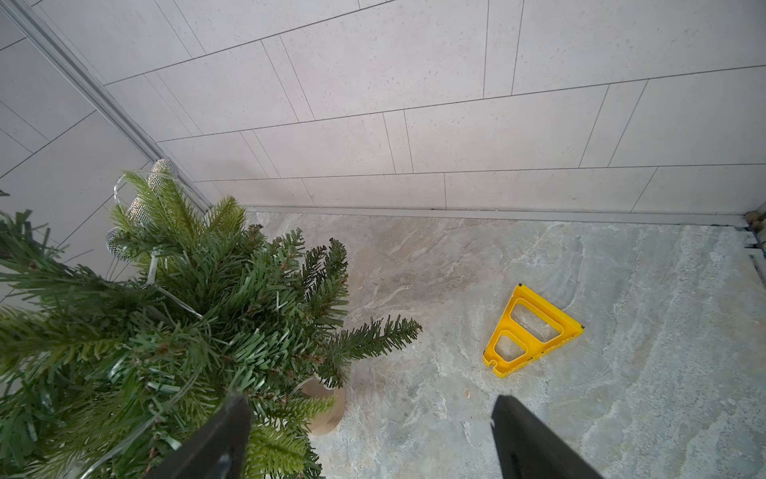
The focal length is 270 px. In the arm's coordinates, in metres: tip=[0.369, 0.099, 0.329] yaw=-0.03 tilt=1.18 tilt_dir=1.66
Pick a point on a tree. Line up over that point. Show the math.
Tree: pixel (129, 358)
Spot straight below the gripper: (441, 472)
Offset right in the image ≈ -0.134 m
Offset up in the image ≈ 0.028 m
Image right, in the arm's axes = (cos(yaw), sin(yaw)) = (cos(-0.03), sin(-0.03)) = (1.000, -0.030)
Image up, in the arm's axes = (-sin(yaw), cos(yaw)) = (0.030, 1.000)
Move = offset right × image right + offset up × image up = -0.134 × (1.000, -0.030) + 0.028 × (0.030, 1.000) = (-0.133, 0.032) m
Goal = tip + move = (0.369, 0.099) + (-0.133, 0.032) = (0.236, 0.131) m
Length of the move = √((-0.133)² + 0.032²) = 0.137 m
Lined up already (within 0.02 m)? 0.137 ≥ 0.02, so no
